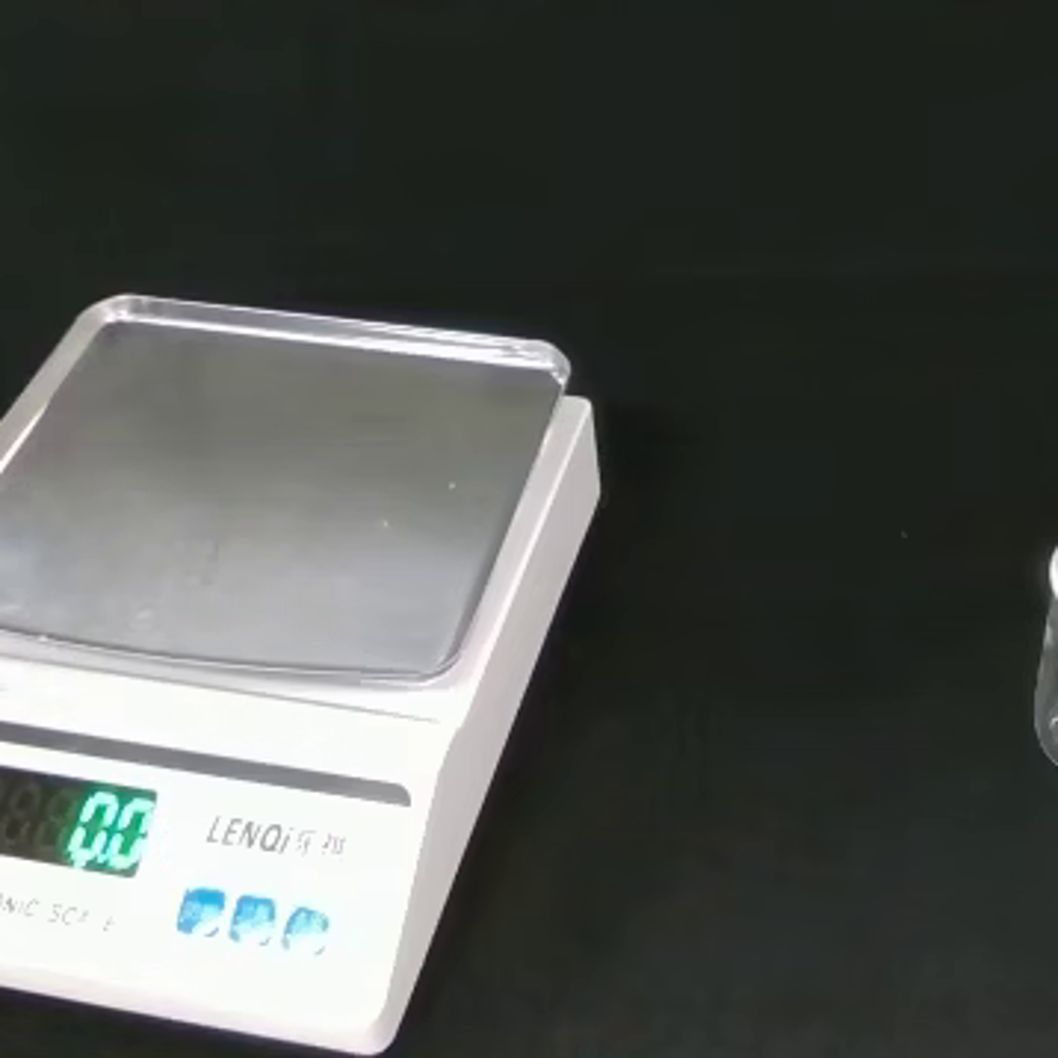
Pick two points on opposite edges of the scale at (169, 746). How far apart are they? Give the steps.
True size ≈ 24.4 cm
Opposite edges: (82, 1000), (320, 319)
Apparent size = √((320 − 82)² + (1000 − 319)²) = 721 px
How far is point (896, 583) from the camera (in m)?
0.668
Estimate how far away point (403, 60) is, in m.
0.942
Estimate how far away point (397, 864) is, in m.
0.528
